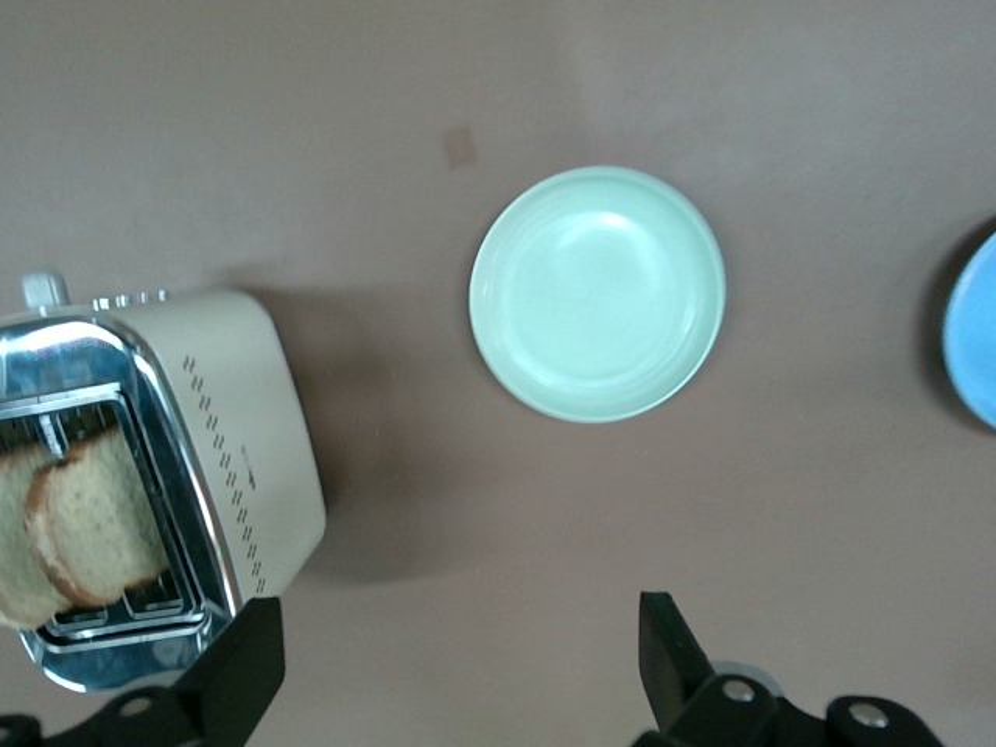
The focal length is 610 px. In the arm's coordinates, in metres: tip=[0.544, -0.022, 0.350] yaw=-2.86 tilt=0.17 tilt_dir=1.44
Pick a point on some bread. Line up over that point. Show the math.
Bread: pixel (98, 522)
Spot straight below the gripper: (518, 354)
Error right in the image ≈ -0.242 m
Error up in the image ≈ -0.064 m
Image right, in the arm's axes = (cos(yaw), sin(yaw)) = (cos(-2.86), sin(-2.86)) = (-0.961, -0.278)
Image up, in the arm's axes = (-sin(yaw), cos(yaw)) = (0.278, -0.961)
Move = error right · image right + error up · image up = -0.242 · (-0.961, -0.278) + (-0.064) · (0.278, -0.961) = (0.215, 0.129) m
New position = tip + move = (0.544, -0.022) + (0.215, 0.129) = (0.759, 0.107) m
Distance to move = √(0.215² + 0.129²) = 0.251 m
Lined up before moving (within 0.02 m)? 0.251 ≥ 0.02, so no
